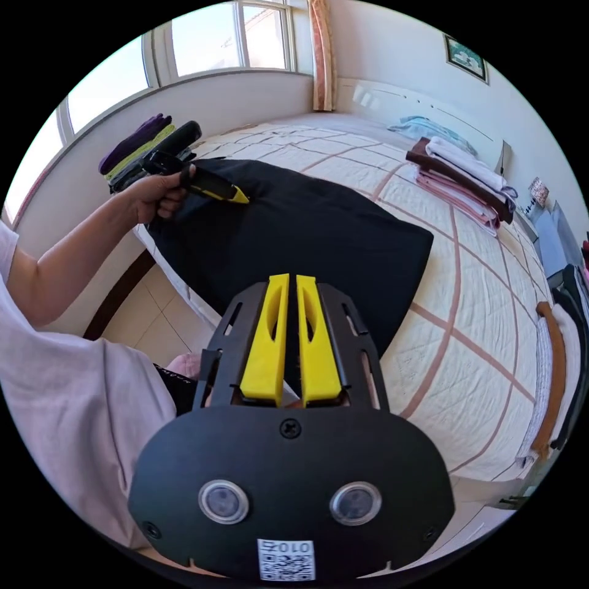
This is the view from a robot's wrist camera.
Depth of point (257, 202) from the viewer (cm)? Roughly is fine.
I'd say 26 centimetres.
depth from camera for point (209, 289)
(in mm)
Maybe 221 millimetres.
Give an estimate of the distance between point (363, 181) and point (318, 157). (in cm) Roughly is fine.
~19 centimetres
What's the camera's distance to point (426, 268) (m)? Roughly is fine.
About 0.20 metres.
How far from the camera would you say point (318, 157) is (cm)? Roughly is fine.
That's 39 centimetres.
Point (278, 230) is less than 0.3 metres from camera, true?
yes
